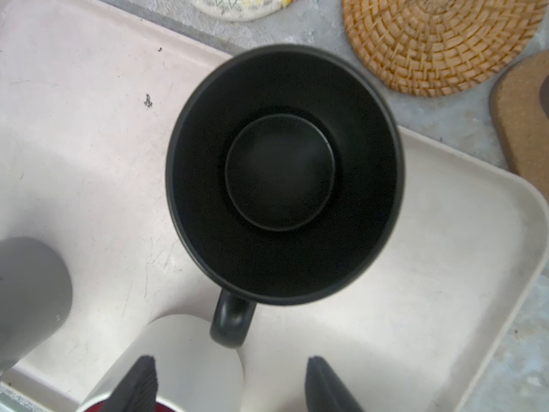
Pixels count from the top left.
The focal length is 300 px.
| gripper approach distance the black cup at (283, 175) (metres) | 0.12 |
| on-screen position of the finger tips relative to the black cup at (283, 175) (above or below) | below |
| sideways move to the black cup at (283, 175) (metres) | right: 0.04 |
